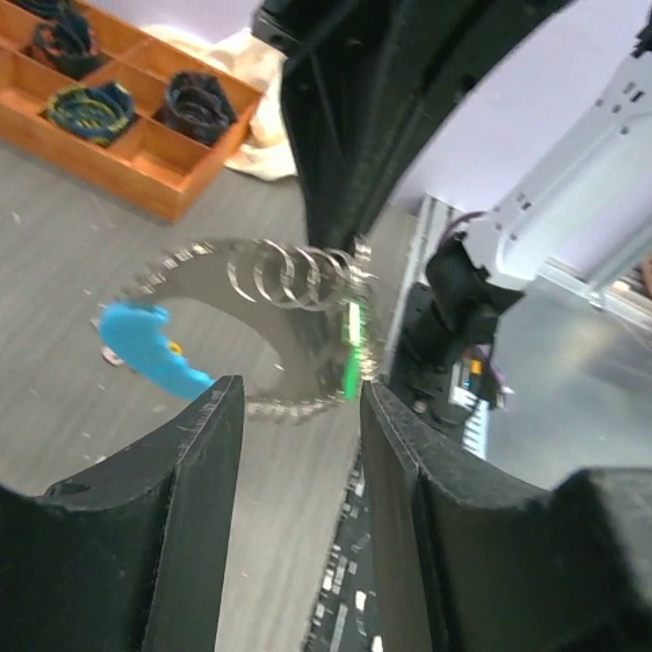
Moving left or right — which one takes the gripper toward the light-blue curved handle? Left.
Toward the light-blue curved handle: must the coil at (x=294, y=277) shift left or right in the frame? Left.
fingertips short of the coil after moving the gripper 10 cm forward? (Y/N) N.
